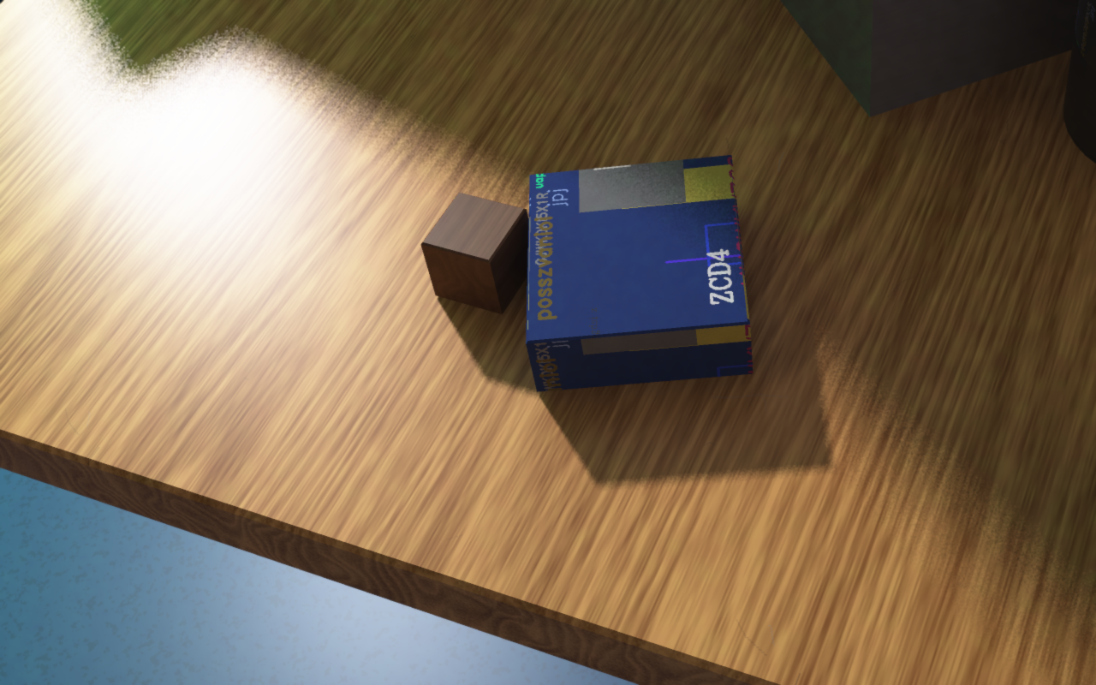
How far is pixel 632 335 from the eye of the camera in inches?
20.47

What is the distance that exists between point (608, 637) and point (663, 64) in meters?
0.28

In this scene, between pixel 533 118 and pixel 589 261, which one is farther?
pixel 533 118

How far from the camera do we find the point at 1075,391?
1.677 ft

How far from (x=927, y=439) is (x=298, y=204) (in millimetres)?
278

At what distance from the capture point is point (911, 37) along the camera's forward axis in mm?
592

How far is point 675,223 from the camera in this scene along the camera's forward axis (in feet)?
1.81

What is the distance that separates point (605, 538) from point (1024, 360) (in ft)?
0.52

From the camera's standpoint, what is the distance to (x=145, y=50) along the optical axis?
71.8cm

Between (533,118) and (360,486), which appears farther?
(533,118)

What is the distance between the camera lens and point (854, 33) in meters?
0.60

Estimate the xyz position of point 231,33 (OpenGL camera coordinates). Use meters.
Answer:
(-0.151, 0.147, -0.717)

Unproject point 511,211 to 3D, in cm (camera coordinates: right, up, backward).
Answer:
(-1.4, 4.9, -56.6)

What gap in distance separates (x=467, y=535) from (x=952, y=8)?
0.28m

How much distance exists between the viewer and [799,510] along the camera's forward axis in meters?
0.49

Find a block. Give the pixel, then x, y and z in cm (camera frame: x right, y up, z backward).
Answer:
(478, 253), at (-2.6, 3.3, -55.3)

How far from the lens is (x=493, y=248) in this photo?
55.4 cm
